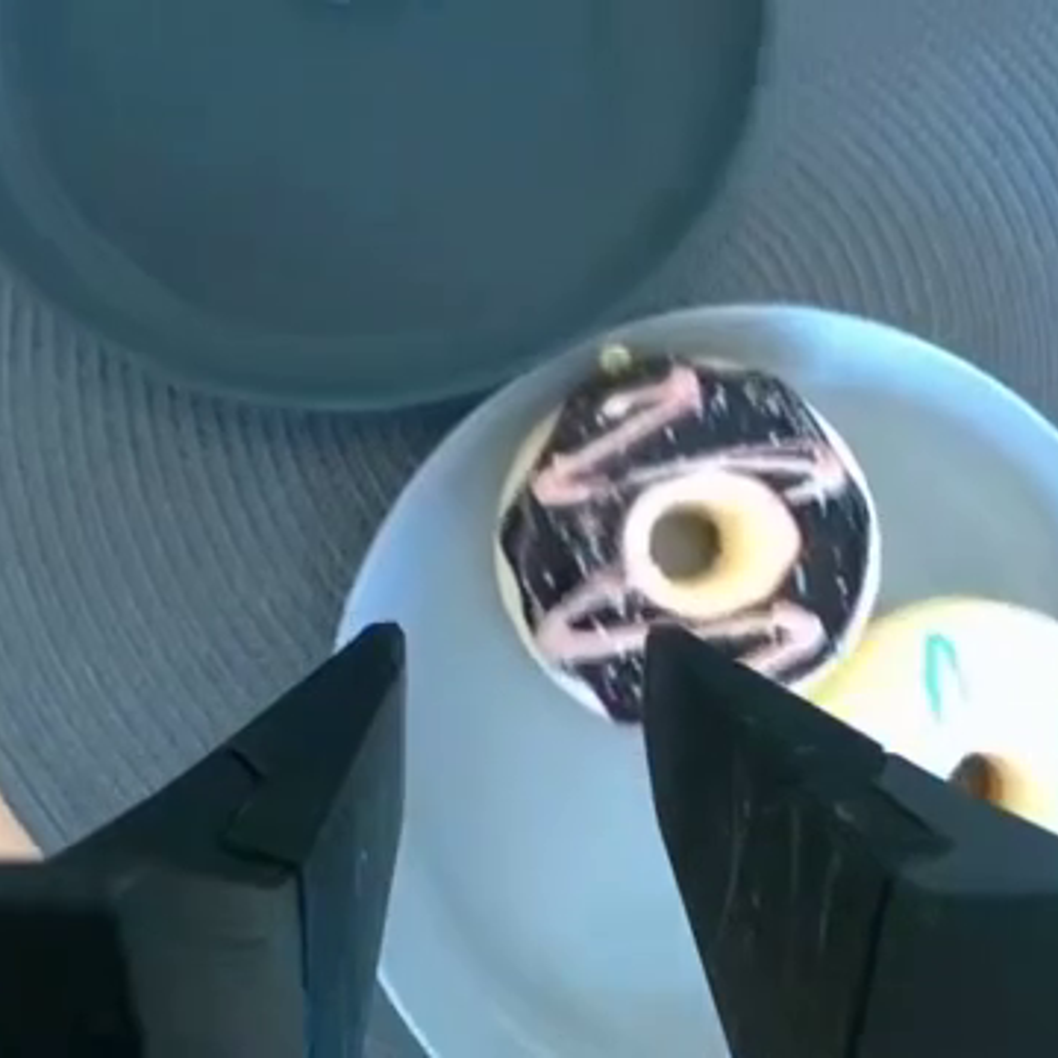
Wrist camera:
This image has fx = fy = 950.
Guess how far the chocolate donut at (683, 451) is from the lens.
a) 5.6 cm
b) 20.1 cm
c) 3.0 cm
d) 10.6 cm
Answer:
b
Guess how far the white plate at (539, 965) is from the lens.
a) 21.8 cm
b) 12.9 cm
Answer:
a
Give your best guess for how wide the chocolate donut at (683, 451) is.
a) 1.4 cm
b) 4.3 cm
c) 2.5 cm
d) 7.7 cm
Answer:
d
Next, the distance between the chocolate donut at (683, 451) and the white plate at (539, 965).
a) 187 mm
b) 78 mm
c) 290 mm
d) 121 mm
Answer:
d
